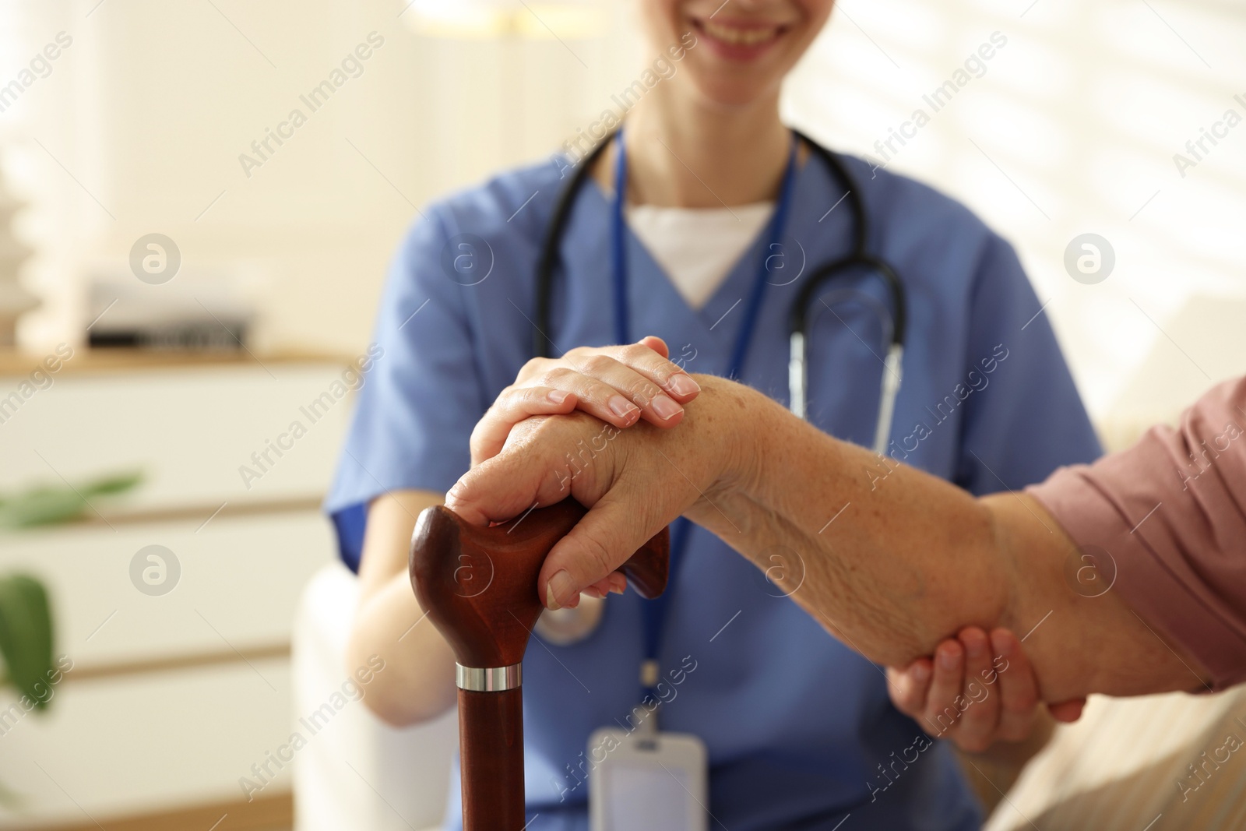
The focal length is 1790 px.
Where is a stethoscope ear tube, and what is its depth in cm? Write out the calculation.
Pixel: (888, 396)
Endpoints: (878, 454), (897, 344)
Size in the image = sqrt((897 - 878)**2 + (454 - 344)**2) = 112 px
Actual size ~ 6.9 cm
Depth = focal length * actual size / size in the image = 1790 * 6.9 / 112 = 110.3 cm
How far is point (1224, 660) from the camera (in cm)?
98.1
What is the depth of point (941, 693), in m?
0.984
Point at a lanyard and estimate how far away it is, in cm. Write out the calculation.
Pixel: (735, 369)
Endpoints: (651, 693), (795, 139)
Size in the image = sqrt((795 - 651)**2 + (693 - 139)**2) = 572 px
Actual size ~ 36.2 cm
Depth = focal length * actual size / size in the image = 1790 * 36.2 / 572 = 113.3 cm
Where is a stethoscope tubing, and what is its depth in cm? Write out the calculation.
Pixel: (797, 305)
Endpoints: (543, 238), (906, 328)
Size in the image = sqrt((906 - 543)**2 + (328 - 238)**2) = 374 px
Actual size ~ 23.5 cm
Depth = focal length * actual size / size in the image = 1790 * 23.5 / 374 = 112.5 cm
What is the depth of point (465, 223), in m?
1.162
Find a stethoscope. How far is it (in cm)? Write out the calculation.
Pixel: (741, 344)
Endpoints: (562, 643), (821, 149)
Size in the image = sqrt((821 - 562)**2 + (643 - 149)**2) = 558 px
Actual size ~ 35.1 cm
Depth = focal length * actual size / size in the image = 1790 * 35.1 / 558 = 112.6 cm
